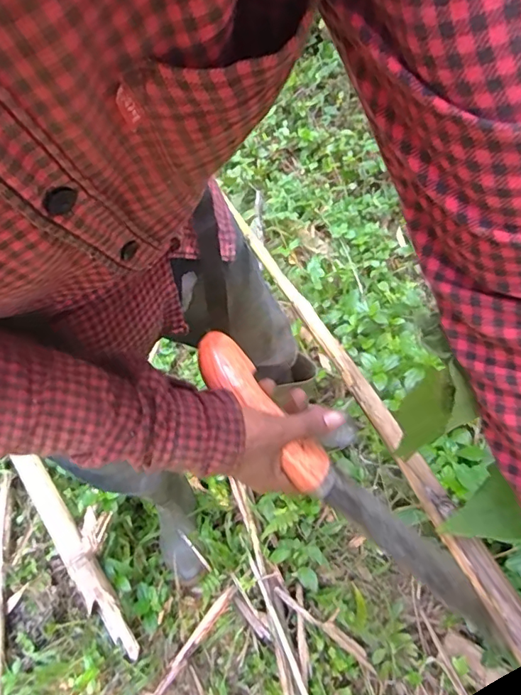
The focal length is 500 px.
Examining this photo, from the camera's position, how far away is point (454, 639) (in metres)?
0.91

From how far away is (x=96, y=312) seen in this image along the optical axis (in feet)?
1.36

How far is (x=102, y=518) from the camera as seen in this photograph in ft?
3.00

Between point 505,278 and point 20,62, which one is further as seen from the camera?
point 505,278

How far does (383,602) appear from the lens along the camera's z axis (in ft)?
3.18

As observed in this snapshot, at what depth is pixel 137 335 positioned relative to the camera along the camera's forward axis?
1.523ft

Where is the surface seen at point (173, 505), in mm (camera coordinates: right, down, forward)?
(-169, 307, 980)

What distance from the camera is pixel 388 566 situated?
993 millimetres

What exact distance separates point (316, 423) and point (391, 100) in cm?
26.1

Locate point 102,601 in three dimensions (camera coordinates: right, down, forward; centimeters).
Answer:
(-25.8, 41.4, 82.1)

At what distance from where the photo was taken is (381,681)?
886 mm

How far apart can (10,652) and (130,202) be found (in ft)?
3.26

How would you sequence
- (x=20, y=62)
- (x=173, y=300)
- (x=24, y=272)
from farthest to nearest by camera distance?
1. (x=173, y=300)
2. (x=24, y=272)
3. (x=20, y=62)

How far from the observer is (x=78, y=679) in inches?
34.97

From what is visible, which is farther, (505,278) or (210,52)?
(505,278)

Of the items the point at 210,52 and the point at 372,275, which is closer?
the point at 210,52

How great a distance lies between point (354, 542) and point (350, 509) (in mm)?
664

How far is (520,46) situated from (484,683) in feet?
3.34

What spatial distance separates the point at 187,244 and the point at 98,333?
118 mm

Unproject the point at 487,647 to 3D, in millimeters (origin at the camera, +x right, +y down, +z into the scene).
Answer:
(401, 529, 889)

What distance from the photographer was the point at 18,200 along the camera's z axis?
174mm

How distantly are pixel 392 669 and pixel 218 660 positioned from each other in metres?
0.31

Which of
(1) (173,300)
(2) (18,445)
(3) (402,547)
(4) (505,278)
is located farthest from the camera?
(1) (173,300)
